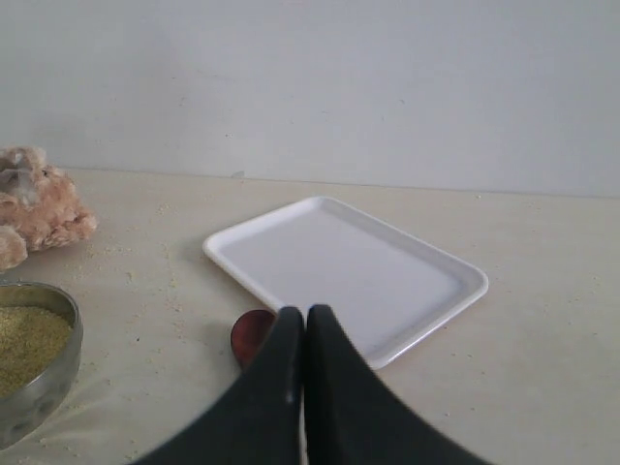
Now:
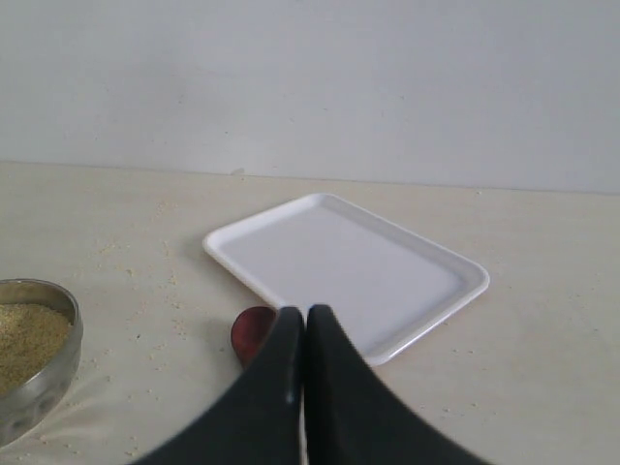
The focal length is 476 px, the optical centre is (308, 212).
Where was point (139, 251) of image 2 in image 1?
[139, 254]
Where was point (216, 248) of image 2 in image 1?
[216, 251]
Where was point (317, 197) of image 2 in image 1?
[317, 200]
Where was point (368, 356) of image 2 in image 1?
[367, 359]
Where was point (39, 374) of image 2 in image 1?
[39, 377]
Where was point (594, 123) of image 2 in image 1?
[593, 127]
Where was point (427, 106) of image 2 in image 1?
[427, 109]
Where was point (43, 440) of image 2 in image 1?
[42, 443]
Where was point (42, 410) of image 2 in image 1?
[42, 413]
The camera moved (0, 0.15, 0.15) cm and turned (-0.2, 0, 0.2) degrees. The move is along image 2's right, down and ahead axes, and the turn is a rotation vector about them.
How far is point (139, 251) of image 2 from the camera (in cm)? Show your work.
In image 1: (139, 254)
Lens distortion: small
With the camera's turn undone = (139, 254) rotated by (0.2, 0, -0.2) degrees = (139, 253)
Shift in y = 253 - 251 = 2 px, too small to triangulate
Depth by eye ~ 53.5 cm
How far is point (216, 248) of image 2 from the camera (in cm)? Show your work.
In image 1: (216, 251)
Lens distortion: small
With the camera's turn undone = (216, 251) rotated by (0.2, 0, -0.2) degrees = (216, 250)
Shift in y = 250 - 248 = 2 px, too small to triangulate
Depth by eye ~ 52.8 cm
